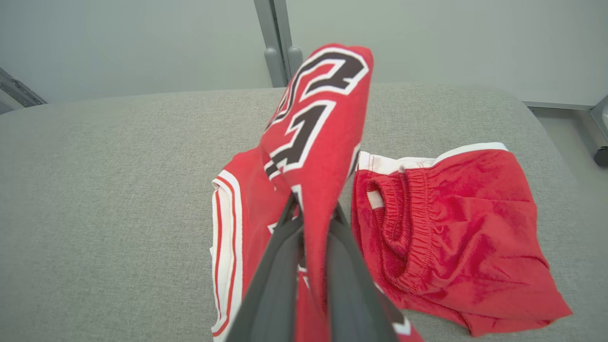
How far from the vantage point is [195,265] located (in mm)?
241

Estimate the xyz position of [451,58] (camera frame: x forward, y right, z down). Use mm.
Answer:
(638, 411, -310)

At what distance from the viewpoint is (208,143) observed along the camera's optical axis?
32.6cm

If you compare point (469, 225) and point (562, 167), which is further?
point (562, 167)

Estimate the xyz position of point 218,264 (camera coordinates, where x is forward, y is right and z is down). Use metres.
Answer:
(0.226, -0.083, 0.092)

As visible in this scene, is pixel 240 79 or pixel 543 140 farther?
pixel 240 79

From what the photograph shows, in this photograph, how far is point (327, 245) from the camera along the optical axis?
75 millimetres

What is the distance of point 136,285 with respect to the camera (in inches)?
9.28

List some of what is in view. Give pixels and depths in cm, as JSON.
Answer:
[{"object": "garment", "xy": [318, 143], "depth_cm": 8.4}]

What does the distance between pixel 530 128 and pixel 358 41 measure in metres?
0.456

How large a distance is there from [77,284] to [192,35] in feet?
2.139

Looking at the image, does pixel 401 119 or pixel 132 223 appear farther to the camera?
pixel 401 119

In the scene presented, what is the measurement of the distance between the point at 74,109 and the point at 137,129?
185 mm

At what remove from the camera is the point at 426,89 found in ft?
1.200

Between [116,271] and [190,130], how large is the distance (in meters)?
0.199

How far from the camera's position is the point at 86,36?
2.169 feet

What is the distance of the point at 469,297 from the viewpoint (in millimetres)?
183

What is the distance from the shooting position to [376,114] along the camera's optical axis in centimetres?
33.4
